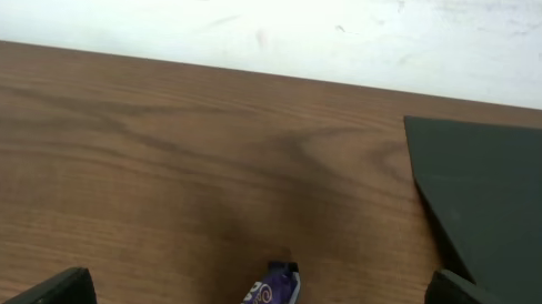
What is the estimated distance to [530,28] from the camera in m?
0.379

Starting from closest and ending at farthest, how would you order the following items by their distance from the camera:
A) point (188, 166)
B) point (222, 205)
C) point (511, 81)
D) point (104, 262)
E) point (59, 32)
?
point (104, 262), point (222, 205), point (188, 166), point (511, 81), point (59, 32)

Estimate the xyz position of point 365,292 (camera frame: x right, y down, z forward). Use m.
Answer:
(0.073, 0.109, 0.279)

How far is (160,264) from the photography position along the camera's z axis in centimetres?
28.1

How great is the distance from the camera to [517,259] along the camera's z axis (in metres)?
0.300

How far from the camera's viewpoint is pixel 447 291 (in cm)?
8.6

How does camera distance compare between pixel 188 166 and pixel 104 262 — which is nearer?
pixel 104 262

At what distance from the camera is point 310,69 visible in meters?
0.448

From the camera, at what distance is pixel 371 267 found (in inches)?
11.46

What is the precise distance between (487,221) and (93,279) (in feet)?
1.090

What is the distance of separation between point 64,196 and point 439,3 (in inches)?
15.98

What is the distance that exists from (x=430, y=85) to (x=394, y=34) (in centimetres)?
8.4

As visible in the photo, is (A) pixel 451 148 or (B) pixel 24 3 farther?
(B) pixel 24 3

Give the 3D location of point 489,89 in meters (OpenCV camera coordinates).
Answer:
(0.257, -0.074, 0.434)

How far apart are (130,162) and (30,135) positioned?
0.111 m

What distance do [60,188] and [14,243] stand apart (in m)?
0.058

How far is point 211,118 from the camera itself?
37.7 cm

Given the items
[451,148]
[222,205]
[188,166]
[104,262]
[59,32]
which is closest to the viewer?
[104,262]

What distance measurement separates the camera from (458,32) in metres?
0.391

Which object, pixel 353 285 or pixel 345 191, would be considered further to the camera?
pixel 345 191

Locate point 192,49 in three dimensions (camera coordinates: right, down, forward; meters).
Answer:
(-0.098, -0.128, 0.448)

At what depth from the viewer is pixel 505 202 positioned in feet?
1.091

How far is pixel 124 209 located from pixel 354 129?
0.780ft
